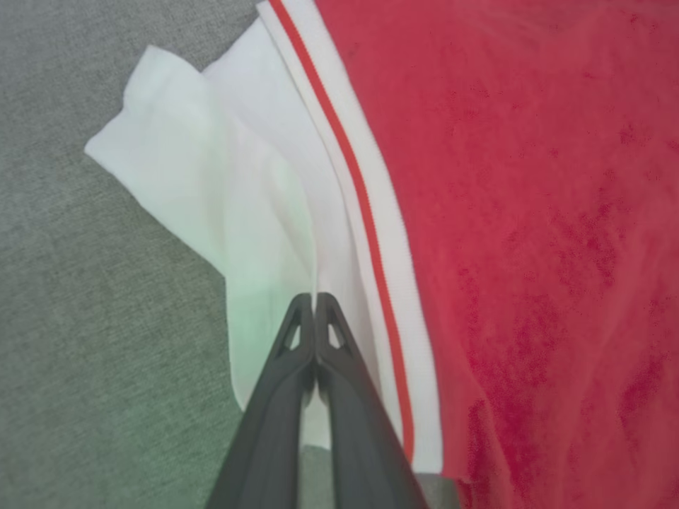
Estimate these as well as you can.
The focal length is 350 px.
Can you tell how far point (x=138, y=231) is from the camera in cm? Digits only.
12.6

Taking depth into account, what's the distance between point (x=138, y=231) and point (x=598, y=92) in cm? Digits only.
20.2

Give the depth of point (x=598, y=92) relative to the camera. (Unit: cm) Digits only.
15.5

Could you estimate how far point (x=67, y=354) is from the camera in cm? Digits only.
12.2

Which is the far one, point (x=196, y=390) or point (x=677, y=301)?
point (x=677, y=301)

